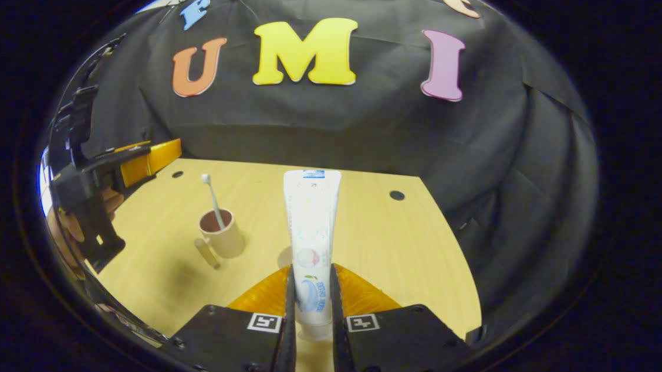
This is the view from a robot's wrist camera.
which one closer to camera, the desk at x=386, y=243 or the white toothpaste at x=311, y=232?
Answer: The white toothpaste
which one closer to camera, the spot at pixel x=426, y=269 or the spot at pixel x=350, y=282?
Answer: The spot at pixel x=350, y=282
which one closer to camera, the spot at pixel x=267, y=74 or the spot at pixel x=473, y=178?
Answer: The spot at pixel x=267, y=74
which one closer to camera, the spot at pixel x=291, y=66 or the spot at pixel x=178, y=173?
Answer: The spot at pixel x=291, y=66
i need the depth for the spot at pixel x=344, y=125
Answer: 0.589 m
distance from the white toothpaste at x=311, y=232 to the desk at x=386, y=243?
Answer: 0.357 m
